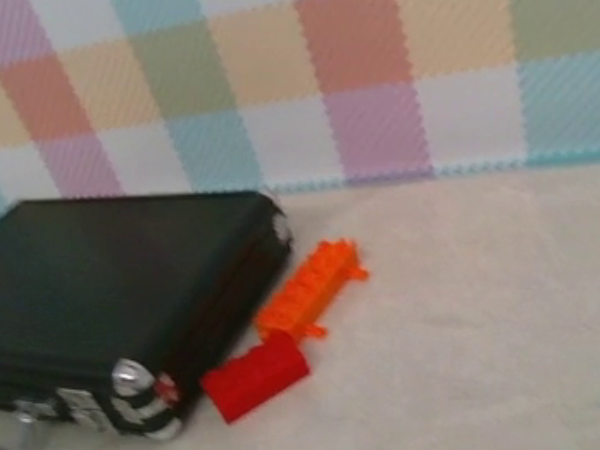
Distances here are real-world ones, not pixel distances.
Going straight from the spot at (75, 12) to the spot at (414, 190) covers 14.4in.
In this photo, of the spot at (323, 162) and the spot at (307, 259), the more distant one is the spot at (323, 162).
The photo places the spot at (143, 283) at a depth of 18.6in.
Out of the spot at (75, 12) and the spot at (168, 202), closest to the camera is the spot at (168, 202).
